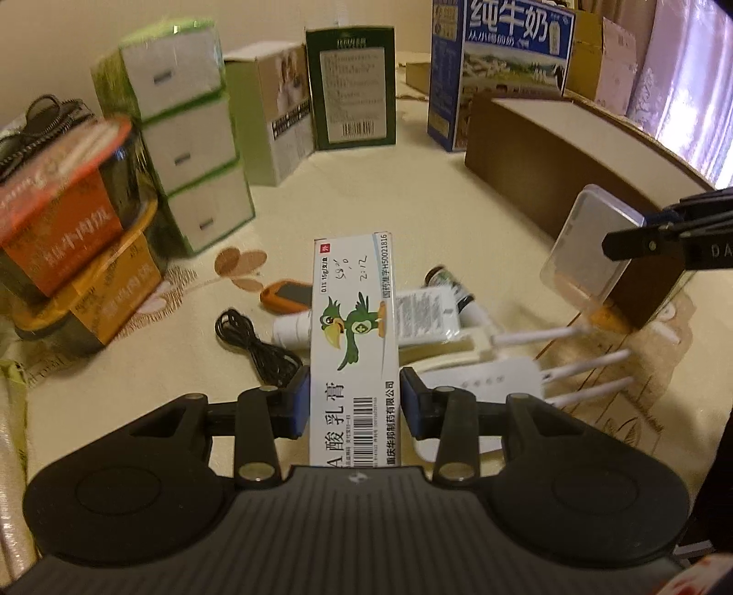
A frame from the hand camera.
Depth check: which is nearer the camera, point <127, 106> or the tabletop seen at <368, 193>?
point <127, 106>
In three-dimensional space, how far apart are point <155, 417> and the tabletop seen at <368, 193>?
389mm
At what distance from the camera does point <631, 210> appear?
169mm
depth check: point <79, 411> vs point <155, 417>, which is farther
point <79, 411>
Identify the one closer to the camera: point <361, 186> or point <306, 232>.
point <306, 232>
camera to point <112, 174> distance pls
217mm
